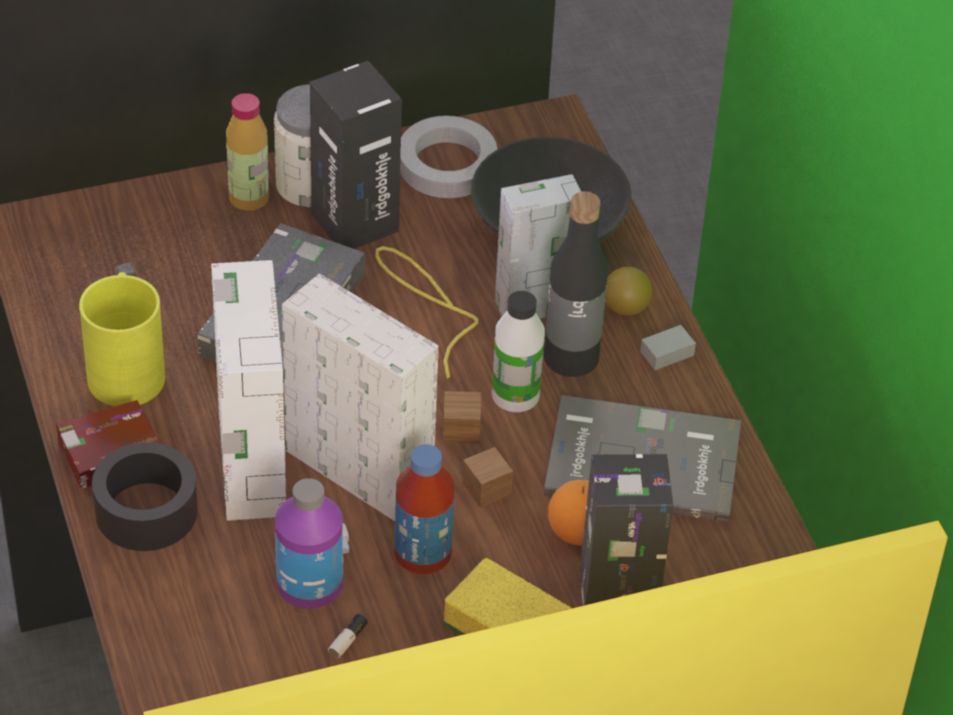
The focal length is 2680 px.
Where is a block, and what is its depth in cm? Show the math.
Position in the image: (461, 417)
Endpoints: (461, 442), (462, 391)
Apparent size = √((462 − 461)² + (442 − 391)²) = 51 px
True size ≈ 5.3 cm
Depth = focal length × true size / apparent size = 2680 × 5.3 / 51 = 278.5 cm
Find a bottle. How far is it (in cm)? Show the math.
Position in the image: (247, 155)
Endpoints: (227, 152), (267, 151)
Apparent size = √((267 − 227)² + (152 − 151)²) = 40 px
True size ≈ 4.4 cm
Depth = focal length × true size / apparent size = 2680 × 4.4 / 40 = 294.8 cm
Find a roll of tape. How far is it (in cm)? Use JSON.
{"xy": [439, 134], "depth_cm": 311.8}
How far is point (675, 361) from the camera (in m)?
2.897
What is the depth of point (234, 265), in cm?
266.4
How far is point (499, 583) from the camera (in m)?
2.629
